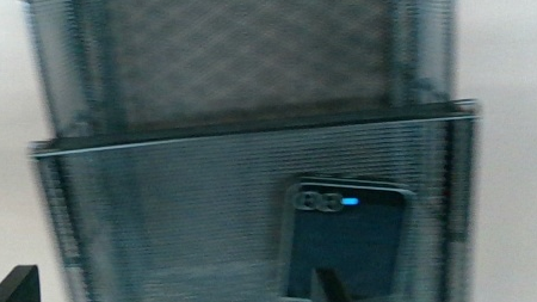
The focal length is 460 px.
Q: Give me the range from the camera to the black phone at (344, 226).
A: 10.8 inches
Q: Is the gripper's aim off the black phone at (344, 226) by no more than 2 inches? Yes or no?
A: no
